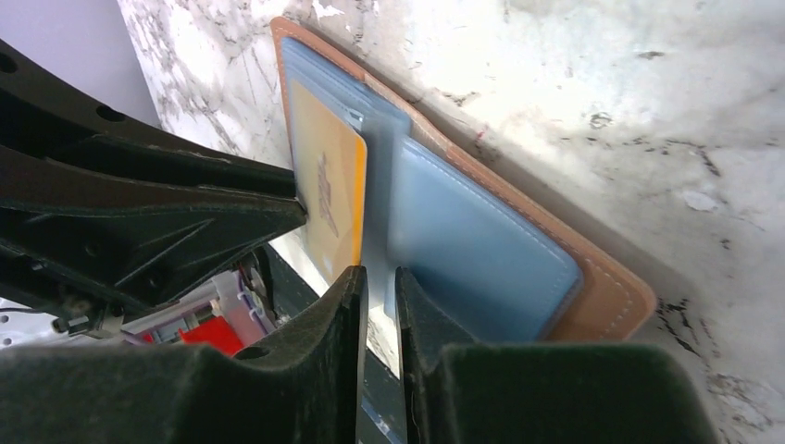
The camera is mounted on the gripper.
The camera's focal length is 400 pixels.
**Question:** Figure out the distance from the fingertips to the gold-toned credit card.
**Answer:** 5.0 cm

